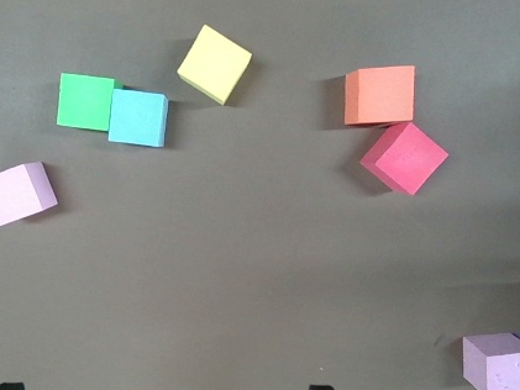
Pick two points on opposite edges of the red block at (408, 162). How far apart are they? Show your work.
True size ≈ 7.2 cm
Edge pixels: (380, 138), (427, 178)
Size in pixels = √((427 - 380)² + (178 - 138)²) = 62 px
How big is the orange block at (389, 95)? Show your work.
True size ≈ 7.2 cm
Edge pixels: (346, 97), (413, 94)
Size in pixels = √((413 - 346)² + (97 - 94)²) = 67 px
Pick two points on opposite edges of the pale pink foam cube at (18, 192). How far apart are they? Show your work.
True size ≈ 5.7 cm
Edge pixels: (10, 169), (26, 214)
Size in pixels = √((26 - 10)² + (214 - 169)²) = 48 px
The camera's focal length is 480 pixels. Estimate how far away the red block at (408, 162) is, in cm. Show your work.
Depth = focal length × true size / size in pixels = 480 × 7.2 / 62 = 55.7 cm
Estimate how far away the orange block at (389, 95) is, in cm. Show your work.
Depth = focal length × true size / size in pixels = 480 × 7.2 / 67 = 51.6 cm
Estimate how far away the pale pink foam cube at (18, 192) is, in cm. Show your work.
Depth = focal length × true size / size in pixels = 480 × 5.7 / 48 = 57.0 cm
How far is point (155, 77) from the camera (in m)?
0.599
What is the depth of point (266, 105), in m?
0.600
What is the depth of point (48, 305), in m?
0.661
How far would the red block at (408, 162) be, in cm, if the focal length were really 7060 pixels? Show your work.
Depth = focal length × true size / size in pixels = 7060 × 7.2 / 62 = 819.9 cm
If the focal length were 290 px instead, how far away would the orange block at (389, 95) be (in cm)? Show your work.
Depth = focal length × true size / size in pixels = 290 × 7.2 / 67 = 31.2 cm
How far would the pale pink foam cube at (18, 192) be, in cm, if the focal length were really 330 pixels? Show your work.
Depth = focal length × true size / size in pixels = 330 × 5.7 / 48 = 39.2 cm
